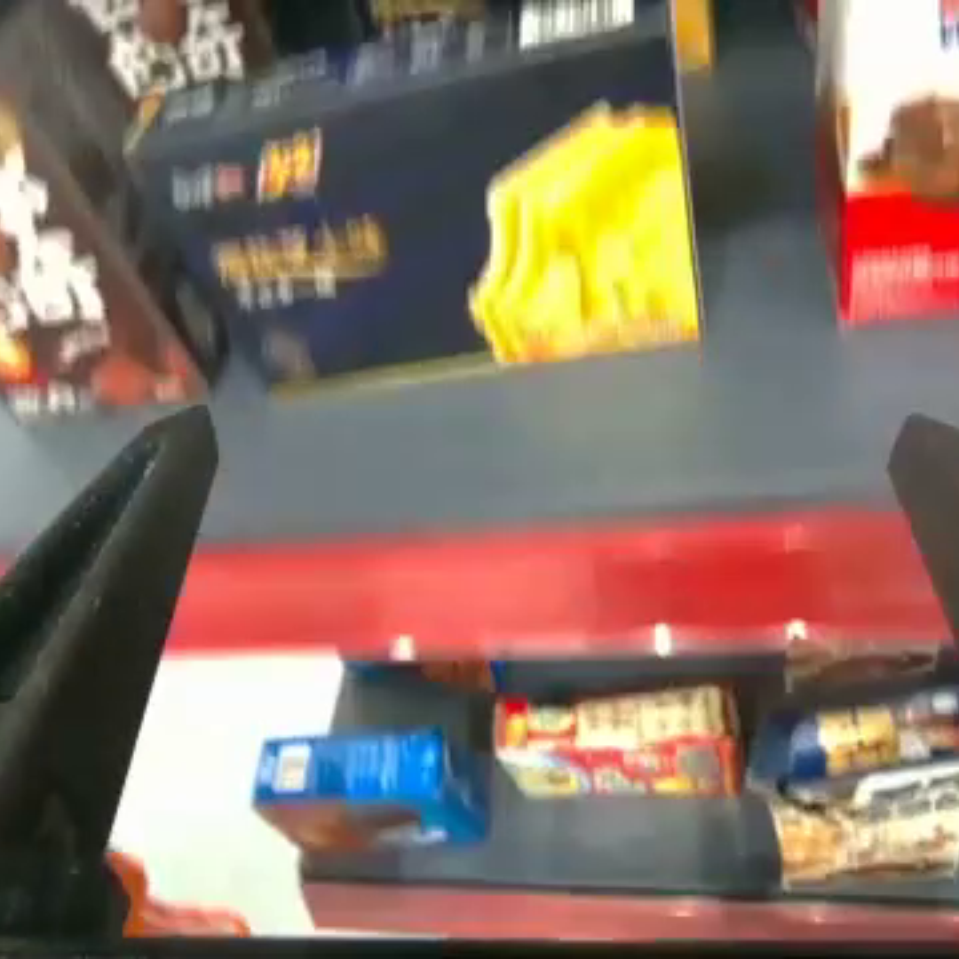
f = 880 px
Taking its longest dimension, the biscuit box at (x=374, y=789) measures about 16.4 centimeters.
